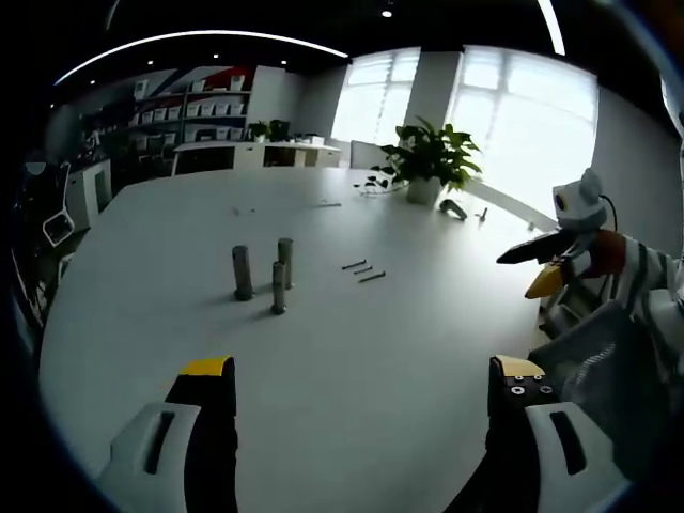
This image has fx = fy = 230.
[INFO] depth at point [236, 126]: 373.4 cm
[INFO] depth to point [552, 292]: 17.5 cm
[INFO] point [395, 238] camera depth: 50.2 cm
